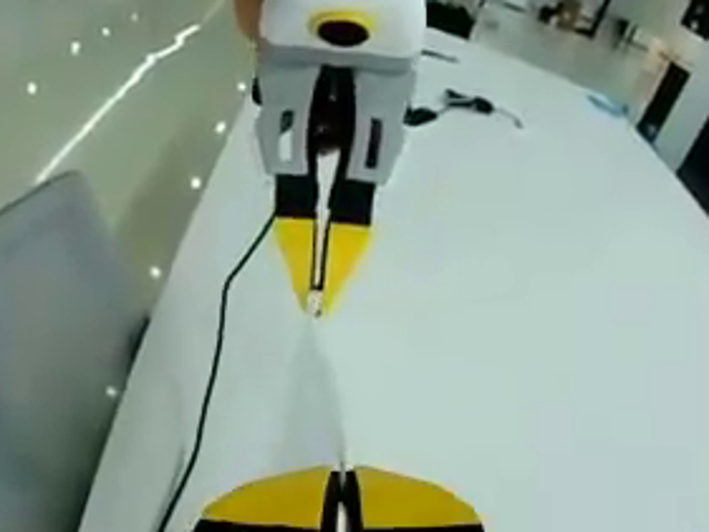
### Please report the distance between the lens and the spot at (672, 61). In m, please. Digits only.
2.969

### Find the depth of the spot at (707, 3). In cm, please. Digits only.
261.5

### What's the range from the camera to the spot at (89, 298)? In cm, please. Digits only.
41.2

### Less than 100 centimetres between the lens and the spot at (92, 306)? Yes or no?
yes

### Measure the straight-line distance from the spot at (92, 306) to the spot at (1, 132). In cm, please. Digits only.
229.4

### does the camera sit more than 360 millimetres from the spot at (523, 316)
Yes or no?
yes

